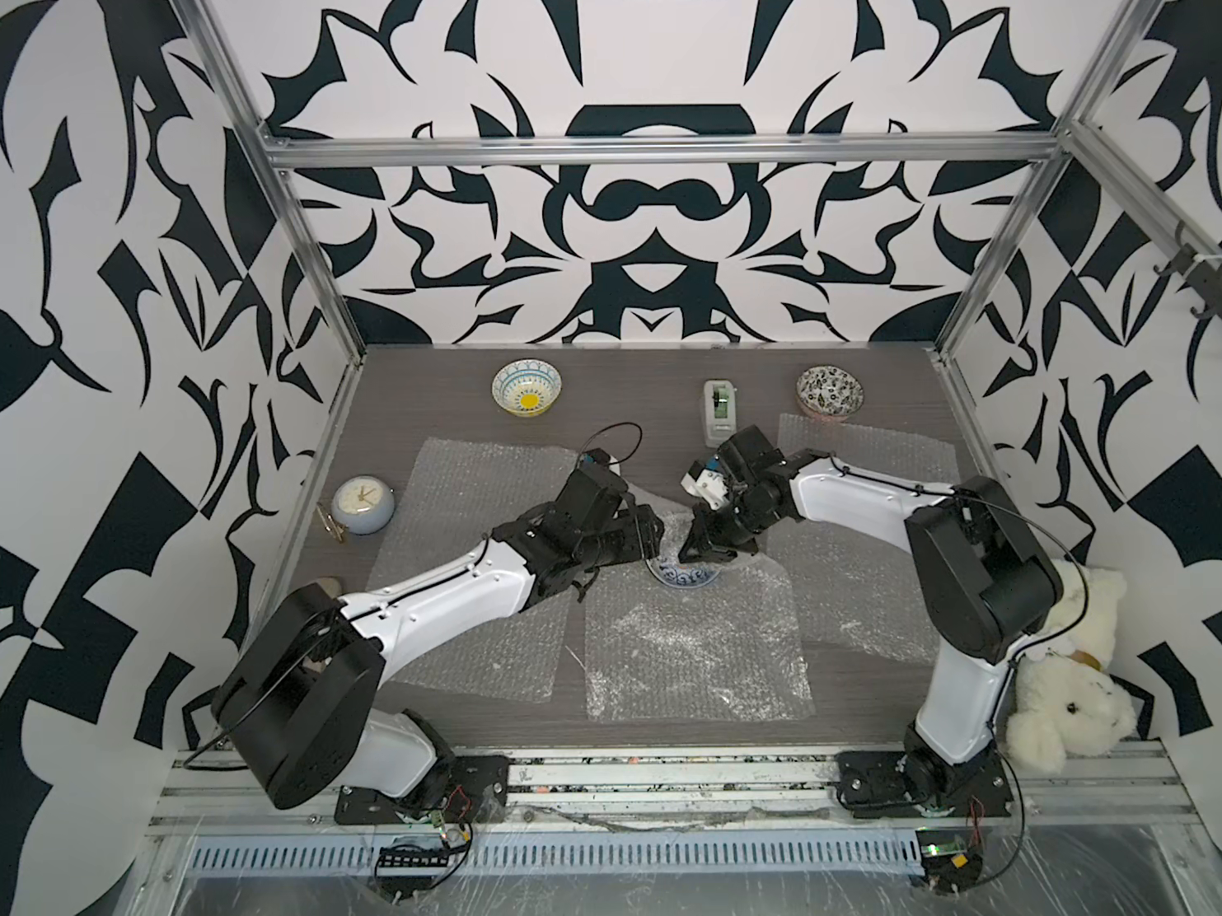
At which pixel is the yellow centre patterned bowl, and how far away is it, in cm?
(522, 387), 114.3 cm
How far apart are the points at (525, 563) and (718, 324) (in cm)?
75.8
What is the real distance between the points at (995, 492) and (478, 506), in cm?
72.5
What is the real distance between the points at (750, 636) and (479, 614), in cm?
45.7
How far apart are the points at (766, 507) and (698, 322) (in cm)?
58.2
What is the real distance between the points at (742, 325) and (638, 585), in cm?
57.9
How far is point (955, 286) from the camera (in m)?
1.167
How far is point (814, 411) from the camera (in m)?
1.094
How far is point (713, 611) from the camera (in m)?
0.882
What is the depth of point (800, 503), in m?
0.688
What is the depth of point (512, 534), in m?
0.629
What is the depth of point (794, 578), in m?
0.920
